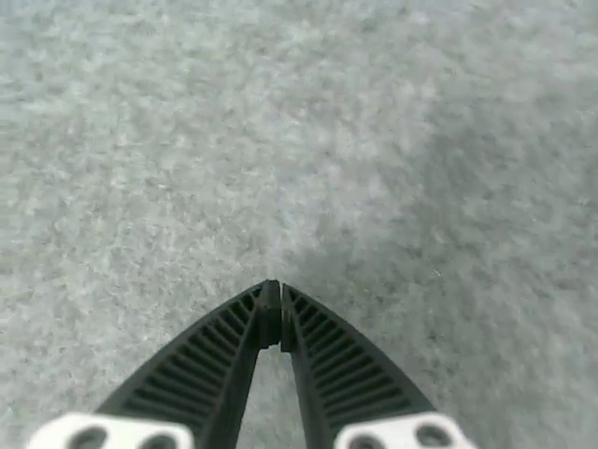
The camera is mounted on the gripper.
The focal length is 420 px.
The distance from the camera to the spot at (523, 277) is 166 mm.
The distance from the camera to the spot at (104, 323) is 154 mm.
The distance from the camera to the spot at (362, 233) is 167 mm.
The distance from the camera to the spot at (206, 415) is 80 mm.
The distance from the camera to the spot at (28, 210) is 163 mm.
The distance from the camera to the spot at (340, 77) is 185 mm.
